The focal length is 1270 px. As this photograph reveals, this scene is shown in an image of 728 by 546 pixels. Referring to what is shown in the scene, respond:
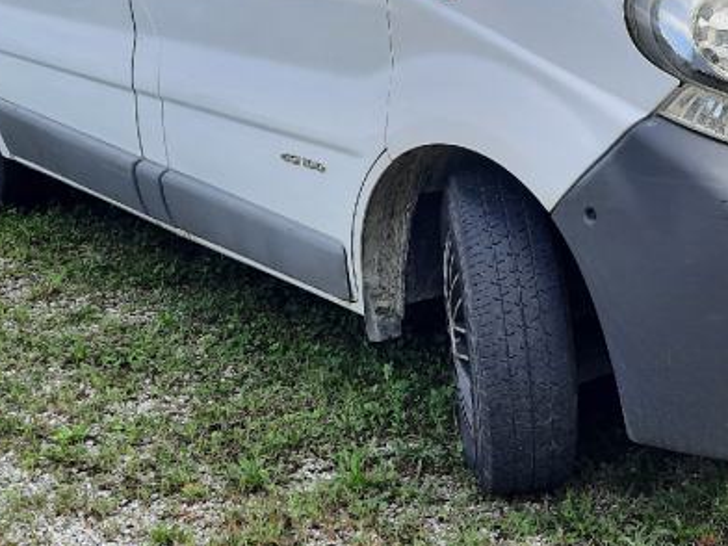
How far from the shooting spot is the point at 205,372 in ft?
11.6

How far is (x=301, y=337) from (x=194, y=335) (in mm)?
328

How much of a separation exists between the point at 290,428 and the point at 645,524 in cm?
93

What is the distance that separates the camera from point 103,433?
324 centimetres

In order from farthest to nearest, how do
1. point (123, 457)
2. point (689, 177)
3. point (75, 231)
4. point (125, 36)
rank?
point (75, 231) → point (125, 36) → point (123, 457) → point (689, 177)

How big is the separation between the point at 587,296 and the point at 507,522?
1.62 feet

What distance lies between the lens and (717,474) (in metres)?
2.74

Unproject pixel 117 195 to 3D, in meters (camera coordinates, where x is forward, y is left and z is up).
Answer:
(3.96, 0.73, 0.24)

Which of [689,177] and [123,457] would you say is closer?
[689,177]

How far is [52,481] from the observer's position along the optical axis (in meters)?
3.03

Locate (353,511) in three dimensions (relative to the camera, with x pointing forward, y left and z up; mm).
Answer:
(2749, 16, -499)

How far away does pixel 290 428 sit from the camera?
123 inches

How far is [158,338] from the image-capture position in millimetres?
3765

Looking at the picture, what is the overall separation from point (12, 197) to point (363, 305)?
250 centimetres

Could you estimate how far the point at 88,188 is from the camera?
4.18 m

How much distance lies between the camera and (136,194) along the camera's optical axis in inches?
150

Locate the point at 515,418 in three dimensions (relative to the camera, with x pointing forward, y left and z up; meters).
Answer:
(2.57, -0.31, -0.29)

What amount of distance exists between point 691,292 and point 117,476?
147 centimetres

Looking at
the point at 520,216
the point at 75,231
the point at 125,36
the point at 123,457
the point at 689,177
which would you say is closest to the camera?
the point at 689,177

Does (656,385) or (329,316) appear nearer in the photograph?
(656,385)

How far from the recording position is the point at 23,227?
488 cm

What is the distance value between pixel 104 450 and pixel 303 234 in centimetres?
68

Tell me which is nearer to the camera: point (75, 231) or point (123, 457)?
point (123, 457)
